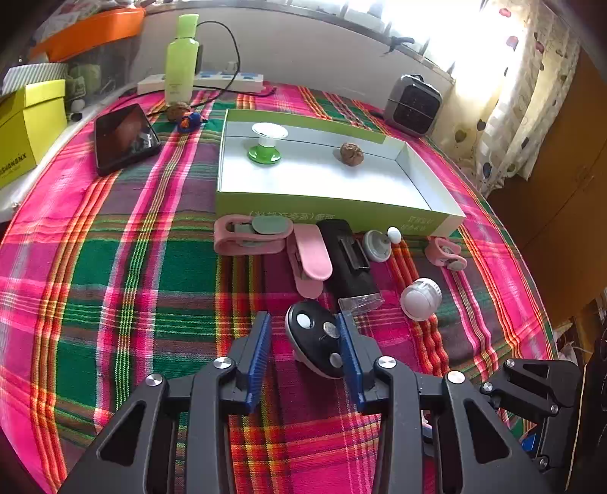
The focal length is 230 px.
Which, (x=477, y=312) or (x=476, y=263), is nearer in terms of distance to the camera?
(x=477, y=312)

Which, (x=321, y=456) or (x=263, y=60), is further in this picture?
(x=263, y=60)

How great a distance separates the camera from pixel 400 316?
15.4 centimetres

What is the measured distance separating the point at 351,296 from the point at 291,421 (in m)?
0.078

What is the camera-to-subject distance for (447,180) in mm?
341

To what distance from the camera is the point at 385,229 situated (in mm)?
191

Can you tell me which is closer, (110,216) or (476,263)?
(110,216)

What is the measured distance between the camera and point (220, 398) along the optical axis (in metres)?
0.062

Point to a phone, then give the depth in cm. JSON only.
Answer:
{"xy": [123, 137], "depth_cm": 17.7}

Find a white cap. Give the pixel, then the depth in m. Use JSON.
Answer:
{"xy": [420, 298], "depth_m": 0.142}

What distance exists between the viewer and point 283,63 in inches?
17.56

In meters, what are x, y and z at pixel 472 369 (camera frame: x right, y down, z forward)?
(0.141, 0.092, 0.141)

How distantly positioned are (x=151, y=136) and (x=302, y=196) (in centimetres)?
19.4

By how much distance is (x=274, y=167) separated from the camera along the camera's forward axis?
0.692 feet

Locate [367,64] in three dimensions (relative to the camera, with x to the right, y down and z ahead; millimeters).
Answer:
(177, -540, 466)

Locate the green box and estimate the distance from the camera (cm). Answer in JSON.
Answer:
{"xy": [323, 214], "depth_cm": 15.8}

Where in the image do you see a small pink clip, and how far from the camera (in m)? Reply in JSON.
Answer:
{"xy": [446, 252], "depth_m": 0.192}

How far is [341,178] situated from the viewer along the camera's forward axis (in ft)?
0.758

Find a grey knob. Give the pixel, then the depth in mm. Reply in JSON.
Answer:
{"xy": [377, 245], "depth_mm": 168}

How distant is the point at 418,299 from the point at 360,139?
216 millimetres

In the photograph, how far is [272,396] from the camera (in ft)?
0.346

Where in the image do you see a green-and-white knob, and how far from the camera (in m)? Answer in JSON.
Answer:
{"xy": [265, 142], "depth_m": 0.195}

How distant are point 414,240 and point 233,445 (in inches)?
8.56
